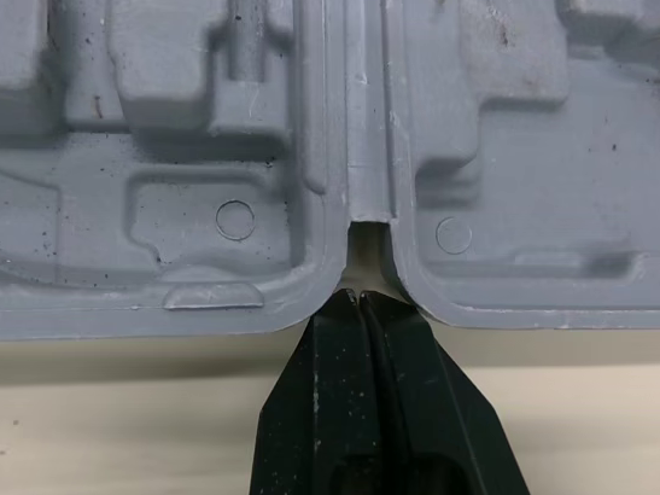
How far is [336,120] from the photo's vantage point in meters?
0.08

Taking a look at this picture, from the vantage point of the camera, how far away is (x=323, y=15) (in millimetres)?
87

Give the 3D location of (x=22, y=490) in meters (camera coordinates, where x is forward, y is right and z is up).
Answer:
(0.099, -0.068, -0.053)

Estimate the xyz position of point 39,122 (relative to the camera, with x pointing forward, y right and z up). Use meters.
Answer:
(0.090, -0.056, 0.024)

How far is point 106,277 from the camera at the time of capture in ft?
0.31

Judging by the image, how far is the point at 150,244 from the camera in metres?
0.10

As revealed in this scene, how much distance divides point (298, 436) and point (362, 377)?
0.01 meters

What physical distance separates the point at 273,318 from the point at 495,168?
6.7cm

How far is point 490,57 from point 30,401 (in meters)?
0.13

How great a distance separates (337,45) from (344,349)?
5.5 cm

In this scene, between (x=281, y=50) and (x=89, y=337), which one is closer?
(x=89, y=337)

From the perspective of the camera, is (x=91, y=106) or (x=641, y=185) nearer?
(x=91, y=106)

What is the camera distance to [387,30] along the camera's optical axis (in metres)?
0.09

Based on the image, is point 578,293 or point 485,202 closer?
point 578,293

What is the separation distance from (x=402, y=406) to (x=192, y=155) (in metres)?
0.07

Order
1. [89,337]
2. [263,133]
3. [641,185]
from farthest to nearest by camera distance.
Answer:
[641,185] > [263,133] > [89,337]

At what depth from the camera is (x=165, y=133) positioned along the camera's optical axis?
3.65 inches

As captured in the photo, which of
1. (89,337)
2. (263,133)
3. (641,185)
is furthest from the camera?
(641,185)

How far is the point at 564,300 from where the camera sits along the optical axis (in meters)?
0.09

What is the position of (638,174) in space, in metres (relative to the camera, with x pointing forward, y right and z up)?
(0.123, 0.080, 0.019)

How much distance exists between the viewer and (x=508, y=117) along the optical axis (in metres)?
0.11

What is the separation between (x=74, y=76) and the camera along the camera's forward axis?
9.5 cm

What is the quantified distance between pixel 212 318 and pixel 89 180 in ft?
0.15
